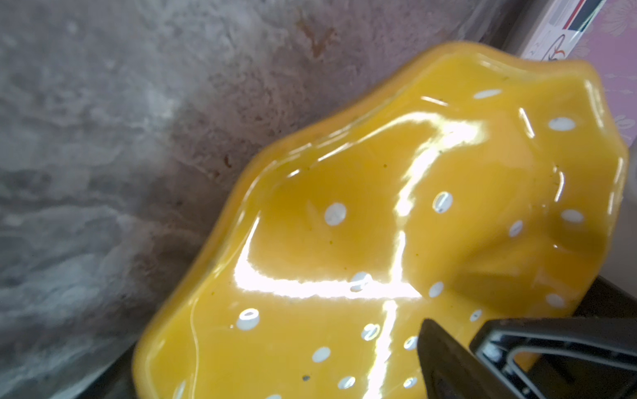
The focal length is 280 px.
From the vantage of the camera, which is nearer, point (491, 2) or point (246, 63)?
point (246, 63)

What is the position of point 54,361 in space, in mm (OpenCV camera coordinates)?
(-69, 39, 70)

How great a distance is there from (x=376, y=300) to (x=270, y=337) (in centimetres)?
5.1

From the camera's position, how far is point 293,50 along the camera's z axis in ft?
0.217

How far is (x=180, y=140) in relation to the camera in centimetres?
5.9

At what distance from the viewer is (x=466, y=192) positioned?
123 mm

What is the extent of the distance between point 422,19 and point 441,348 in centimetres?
10.0

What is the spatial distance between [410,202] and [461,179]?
2.4cm

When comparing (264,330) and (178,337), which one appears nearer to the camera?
(178,337)

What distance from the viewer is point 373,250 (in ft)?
0.382

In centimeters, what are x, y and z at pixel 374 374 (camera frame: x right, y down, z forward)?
(2.9, 8.8, 16.2)

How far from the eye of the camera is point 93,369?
82 millimetres

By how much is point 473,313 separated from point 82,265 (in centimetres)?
18.6

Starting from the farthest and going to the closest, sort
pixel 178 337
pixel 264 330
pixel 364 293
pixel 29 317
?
pixel 364 293 → pixel 264 330 → pixel 178 337 → pixel 29 317

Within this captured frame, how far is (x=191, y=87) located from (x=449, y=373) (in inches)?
3.73

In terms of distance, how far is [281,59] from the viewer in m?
0.065

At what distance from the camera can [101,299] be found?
0.069 meters

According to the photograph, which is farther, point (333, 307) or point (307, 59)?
point (333, 307)

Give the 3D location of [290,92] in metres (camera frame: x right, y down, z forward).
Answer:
(-0.008, -0.027, 0.074)

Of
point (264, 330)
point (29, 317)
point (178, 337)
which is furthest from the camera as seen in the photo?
point (264, 330)

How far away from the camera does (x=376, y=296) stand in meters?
0.131

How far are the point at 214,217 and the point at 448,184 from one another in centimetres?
9.1

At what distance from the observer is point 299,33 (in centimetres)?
6.4
